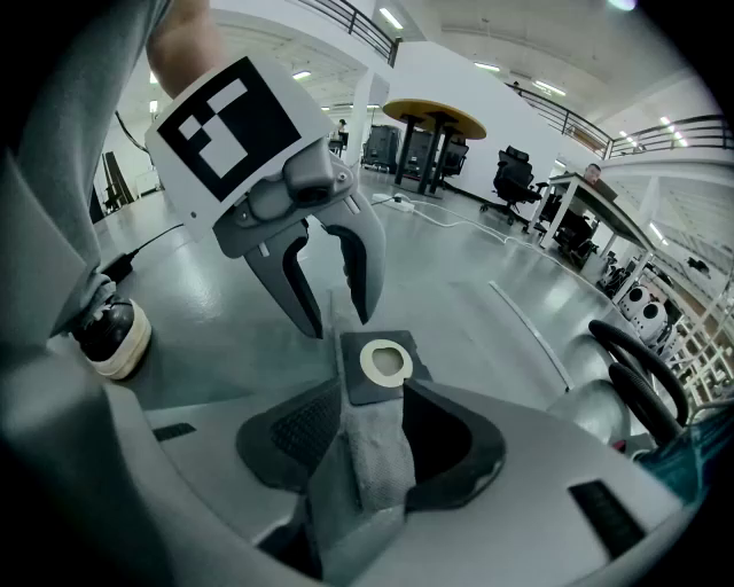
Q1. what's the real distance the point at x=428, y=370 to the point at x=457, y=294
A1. I'd say 19.3 cm.

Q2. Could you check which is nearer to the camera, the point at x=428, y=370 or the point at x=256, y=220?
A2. It looks like the point at x=256, y=220 is nearer.

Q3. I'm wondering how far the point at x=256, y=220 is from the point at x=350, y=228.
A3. roughly 6.8 cm

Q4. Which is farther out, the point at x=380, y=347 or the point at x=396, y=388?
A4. The point at x=380, y=347 is the more distant one.

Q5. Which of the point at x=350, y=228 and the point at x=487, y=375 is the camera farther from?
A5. The point at x=487, y=375.

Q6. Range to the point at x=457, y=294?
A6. Roughly 32.7 cm.

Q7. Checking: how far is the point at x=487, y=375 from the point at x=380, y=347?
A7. ~15.6 cm

